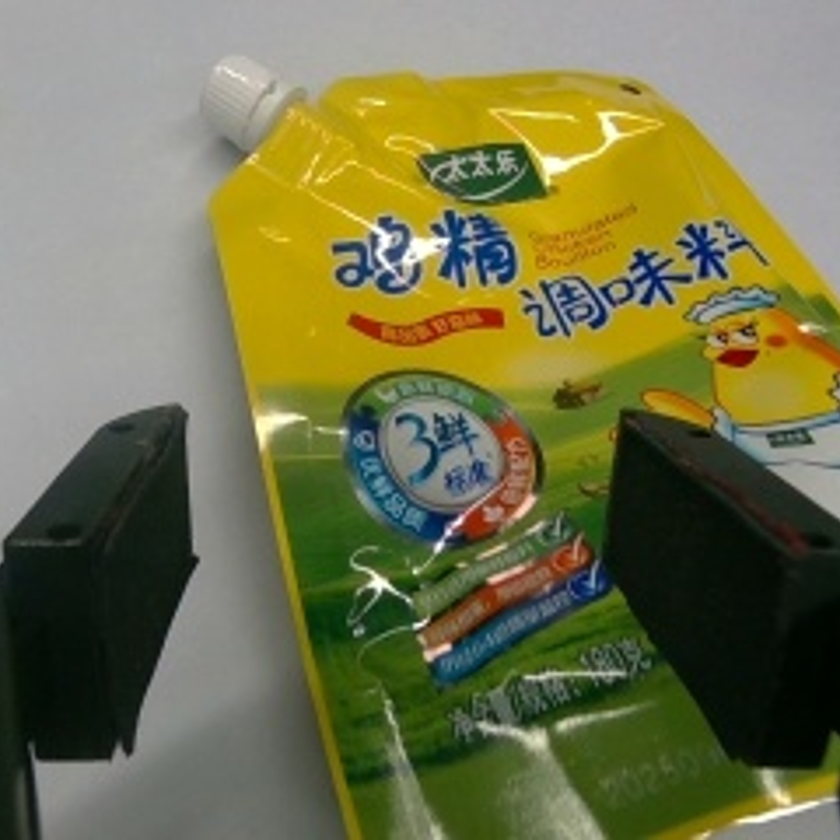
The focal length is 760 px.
Looking at the picture, what's the actual width of the white screw cap?
[A] 22 millimetres [B] 12 millimetres
Answer:
A
How far from the camera would you say the white screw cap is?
[A] 312 millimetres [B] 200 millimetres
Answer:
B
